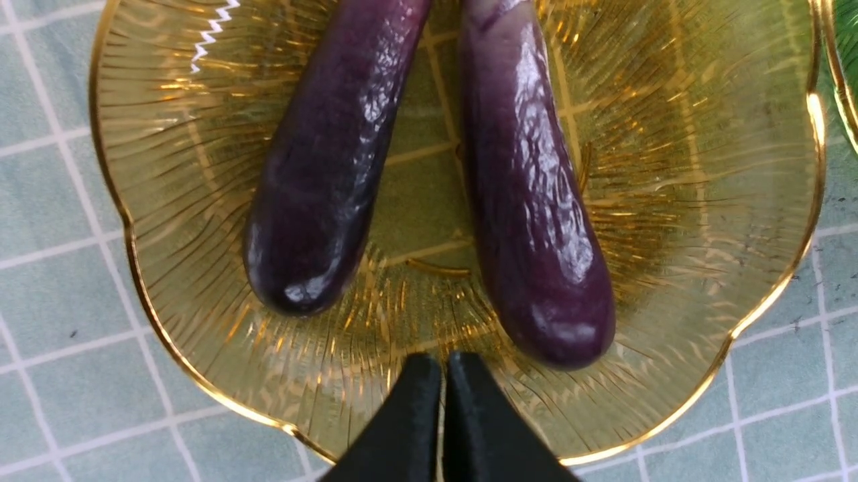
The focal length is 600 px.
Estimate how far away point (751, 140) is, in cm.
23.3
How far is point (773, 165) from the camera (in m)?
0.230
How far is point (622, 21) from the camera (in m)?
0.234
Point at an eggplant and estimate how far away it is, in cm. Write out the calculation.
Position in the image: (543, 266)
Opposite edges: (469, 198), (572, 170)
Apparent span = √((572 − 469)² + (198 − 170)²) = 107 px
Actual span ≈ 3.7 cm
Depth = focal length × actual span / apparent span = 600 × 3.7 / 107 = 20.7 cm
